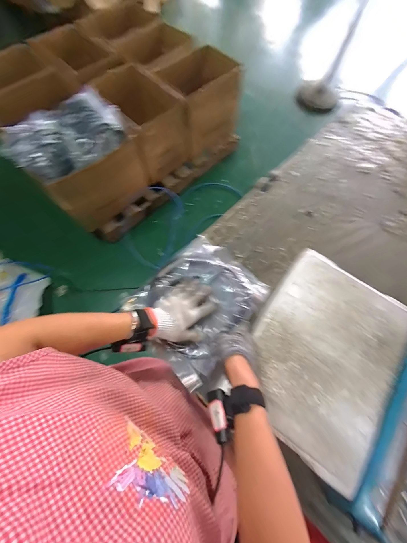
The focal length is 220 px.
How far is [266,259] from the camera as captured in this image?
620 mm

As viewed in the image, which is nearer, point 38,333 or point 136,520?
point 136,520

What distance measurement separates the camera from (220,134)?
65.68 inches

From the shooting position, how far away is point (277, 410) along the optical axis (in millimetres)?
422

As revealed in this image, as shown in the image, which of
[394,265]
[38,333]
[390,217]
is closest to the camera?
[38,333]

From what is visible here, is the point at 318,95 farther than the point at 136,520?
Yes

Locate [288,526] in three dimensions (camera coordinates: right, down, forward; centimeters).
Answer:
(7.9, 23.8, 20.5)

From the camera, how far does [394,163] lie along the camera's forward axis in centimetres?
76.6

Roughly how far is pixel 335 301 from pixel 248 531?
1.433 ft

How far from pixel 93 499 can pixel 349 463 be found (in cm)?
45.7

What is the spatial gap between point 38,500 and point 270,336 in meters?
0.41

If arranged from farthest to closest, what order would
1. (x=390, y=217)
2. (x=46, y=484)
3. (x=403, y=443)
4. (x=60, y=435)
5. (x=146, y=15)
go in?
(x=146, y=15) > (x=390, y=217) > (x=403, y=443) > (x=60, y=435) > (x=46, y=484)

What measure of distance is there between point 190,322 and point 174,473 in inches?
11.01

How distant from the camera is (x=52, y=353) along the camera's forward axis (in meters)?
0.26

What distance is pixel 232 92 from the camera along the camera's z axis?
4.659 ft

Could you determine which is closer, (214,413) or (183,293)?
(214,413)

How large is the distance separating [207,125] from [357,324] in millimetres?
1571

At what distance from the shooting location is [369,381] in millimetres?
452

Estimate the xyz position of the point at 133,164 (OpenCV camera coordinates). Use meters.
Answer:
(-0.368, -0.557, 1.154)

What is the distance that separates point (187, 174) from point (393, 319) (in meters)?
1.43

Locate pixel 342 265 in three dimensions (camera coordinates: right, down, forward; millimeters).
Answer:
(381, -16, 604)

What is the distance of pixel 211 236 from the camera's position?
633 millimetres

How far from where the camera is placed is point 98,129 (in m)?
1.06
